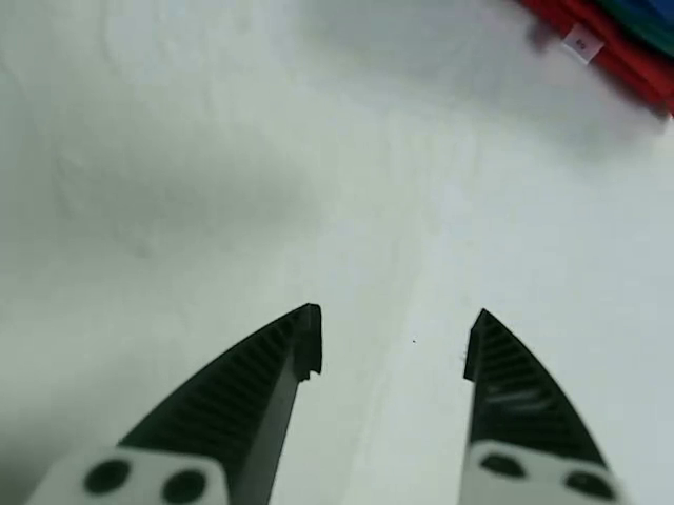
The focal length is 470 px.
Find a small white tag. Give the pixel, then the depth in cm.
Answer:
(581, 44), 19.4 cm

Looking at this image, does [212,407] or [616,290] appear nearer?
[212,407]

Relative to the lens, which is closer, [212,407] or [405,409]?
[212,407]

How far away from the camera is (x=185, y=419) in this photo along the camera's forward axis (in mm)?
89

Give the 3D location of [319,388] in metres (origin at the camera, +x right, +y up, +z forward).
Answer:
(-0.011, -0.054, 0.189)

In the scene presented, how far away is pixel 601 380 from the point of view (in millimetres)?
221

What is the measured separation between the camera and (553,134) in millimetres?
212

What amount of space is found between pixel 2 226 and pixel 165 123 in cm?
6.5

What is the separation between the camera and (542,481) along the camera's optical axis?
7.3 cm

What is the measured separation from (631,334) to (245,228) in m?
0.184

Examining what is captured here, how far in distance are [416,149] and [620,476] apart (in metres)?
0.181

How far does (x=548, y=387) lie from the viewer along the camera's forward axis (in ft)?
0.319

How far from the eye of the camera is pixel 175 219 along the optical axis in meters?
0.175

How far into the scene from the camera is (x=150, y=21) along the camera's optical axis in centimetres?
17.2

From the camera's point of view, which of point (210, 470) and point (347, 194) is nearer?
point (210, 470)

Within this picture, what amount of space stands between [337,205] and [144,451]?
0.125 meters

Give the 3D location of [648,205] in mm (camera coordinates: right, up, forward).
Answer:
(142, 22, 225)

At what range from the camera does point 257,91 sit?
0.181 meters
